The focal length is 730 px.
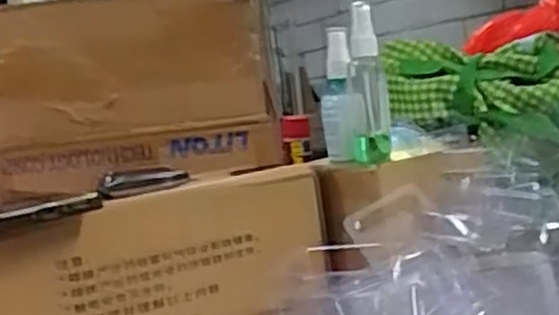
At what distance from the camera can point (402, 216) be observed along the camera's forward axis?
1.992 feet

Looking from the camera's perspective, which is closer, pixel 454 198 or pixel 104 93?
pixel 454 198

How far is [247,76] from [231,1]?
0.084 metres

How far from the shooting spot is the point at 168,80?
836 millimetres

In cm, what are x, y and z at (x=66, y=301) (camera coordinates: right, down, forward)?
(-15.4, 10.6, 55.1)

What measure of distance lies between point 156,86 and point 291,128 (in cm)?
110.0

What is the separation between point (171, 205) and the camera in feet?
1.929

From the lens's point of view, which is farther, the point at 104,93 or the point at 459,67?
the point at 104,93

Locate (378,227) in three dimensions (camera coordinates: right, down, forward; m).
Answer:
(0.083, 0.059, 0.605)

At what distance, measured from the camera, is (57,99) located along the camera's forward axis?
0.850 meters

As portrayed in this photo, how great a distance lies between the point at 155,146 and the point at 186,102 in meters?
0.061

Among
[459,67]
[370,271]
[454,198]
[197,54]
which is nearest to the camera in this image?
[370,271]

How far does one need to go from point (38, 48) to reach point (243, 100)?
0.225 metres

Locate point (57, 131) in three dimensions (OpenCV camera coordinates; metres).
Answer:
(-0.249, -0.028, 0.868)

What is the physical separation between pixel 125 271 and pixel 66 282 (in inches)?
1.74

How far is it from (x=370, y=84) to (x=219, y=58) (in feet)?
0.781

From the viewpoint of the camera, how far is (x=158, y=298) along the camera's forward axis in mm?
588

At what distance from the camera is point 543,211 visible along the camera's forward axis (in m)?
0.571

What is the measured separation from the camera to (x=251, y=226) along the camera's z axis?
60.9 centimetres

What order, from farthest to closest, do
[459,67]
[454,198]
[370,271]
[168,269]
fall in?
[459,67]
[454,198]
[168,269]
[370,271]

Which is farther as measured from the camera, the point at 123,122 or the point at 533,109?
the point at 123,122

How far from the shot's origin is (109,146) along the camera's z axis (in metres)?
0.867

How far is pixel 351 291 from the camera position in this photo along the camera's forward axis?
531mm
